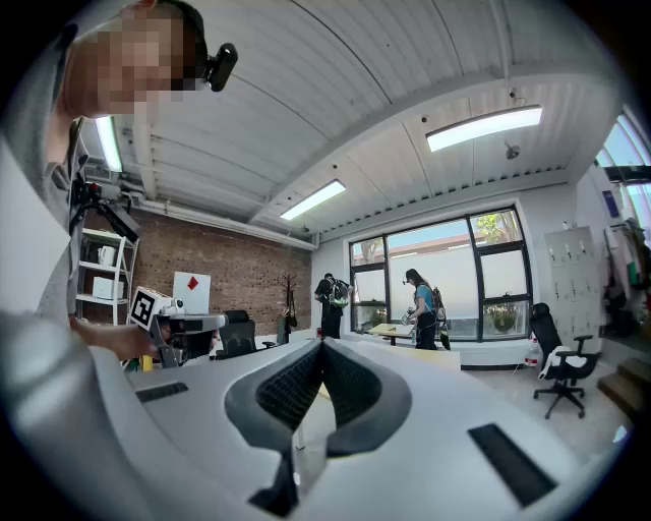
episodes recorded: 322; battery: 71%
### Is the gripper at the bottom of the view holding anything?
No, there is nothing held between its jaws.

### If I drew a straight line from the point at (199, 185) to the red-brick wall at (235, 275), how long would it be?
1.7 metres.

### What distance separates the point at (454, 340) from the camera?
2.1 metres.

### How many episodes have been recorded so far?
322 episodes

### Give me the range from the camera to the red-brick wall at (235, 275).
2.8 metres.

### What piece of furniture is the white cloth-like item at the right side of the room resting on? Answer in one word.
Chair

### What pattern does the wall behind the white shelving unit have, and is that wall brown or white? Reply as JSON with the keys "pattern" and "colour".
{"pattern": "brick", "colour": "brown"}

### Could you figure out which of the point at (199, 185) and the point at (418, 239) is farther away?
The point at (418, 239).

